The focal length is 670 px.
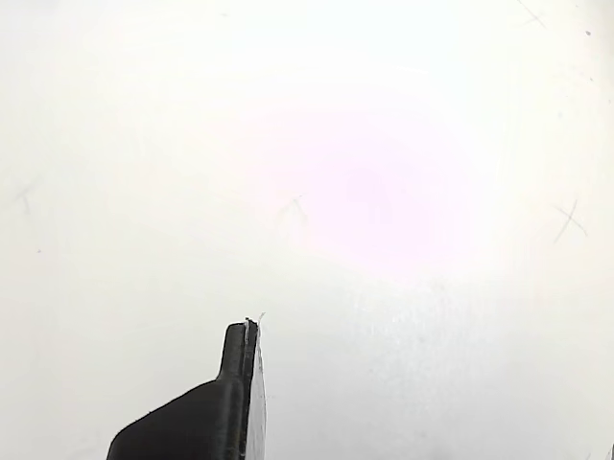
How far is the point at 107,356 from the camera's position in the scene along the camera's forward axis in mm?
211

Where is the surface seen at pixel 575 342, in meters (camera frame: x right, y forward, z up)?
(0.092, 0.224, -0.041)

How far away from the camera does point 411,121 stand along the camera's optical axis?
255 millimetres

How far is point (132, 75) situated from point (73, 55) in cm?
3.3

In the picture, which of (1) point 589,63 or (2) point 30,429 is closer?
(2) point 30,429

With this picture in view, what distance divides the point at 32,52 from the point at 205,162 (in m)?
0.104

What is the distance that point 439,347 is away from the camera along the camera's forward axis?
0.221 meters

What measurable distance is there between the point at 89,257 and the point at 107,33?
10.5 centimetres

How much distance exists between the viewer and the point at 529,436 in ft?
0.690

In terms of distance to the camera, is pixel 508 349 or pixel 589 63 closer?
pixel 508 349

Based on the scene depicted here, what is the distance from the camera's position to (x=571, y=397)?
0.216 meters

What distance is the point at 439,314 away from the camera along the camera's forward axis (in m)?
0.225

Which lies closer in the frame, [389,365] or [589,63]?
[389,365]

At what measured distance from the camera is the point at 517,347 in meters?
0.222

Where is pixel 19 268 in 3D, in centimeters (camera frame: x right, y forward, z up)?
(-11.3, 21.9, -1.3)

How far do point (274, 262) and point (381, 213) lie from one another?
4.2 cm

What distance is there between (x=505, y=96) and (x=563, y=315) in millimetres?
96

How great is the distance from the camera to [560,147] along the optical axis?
0.256m

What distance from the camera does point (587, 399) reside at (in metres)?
0.217

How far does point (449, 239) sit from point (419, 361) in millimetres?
47

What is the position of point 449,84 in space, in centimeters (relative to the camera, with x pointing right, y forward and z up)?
(5.1, 26.3, 6.1)
